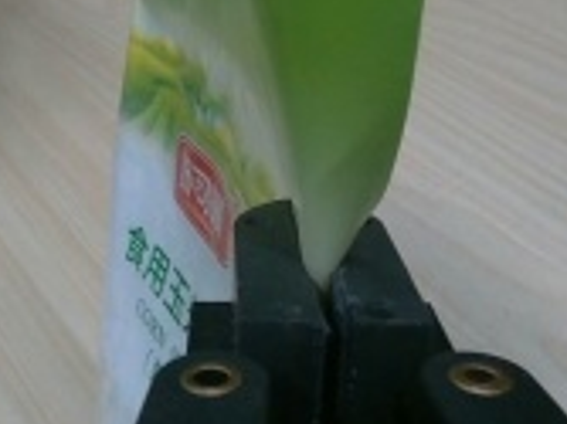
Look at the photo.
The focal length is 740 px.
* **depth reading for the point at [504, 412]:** 6.8 cm.
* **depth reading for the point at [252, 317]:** 7.9 cm.
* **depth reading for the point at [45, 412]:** 28.9 cm.
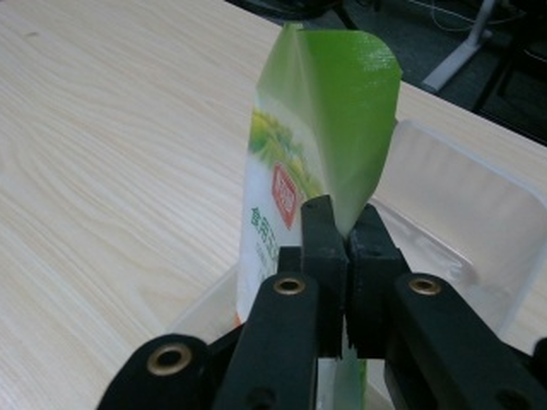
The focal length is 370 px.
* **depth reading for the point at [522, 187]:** 22.8 cm.
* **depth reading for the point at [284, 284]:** 7.4 cm.
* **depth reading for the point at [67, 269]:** 31.4 cm.
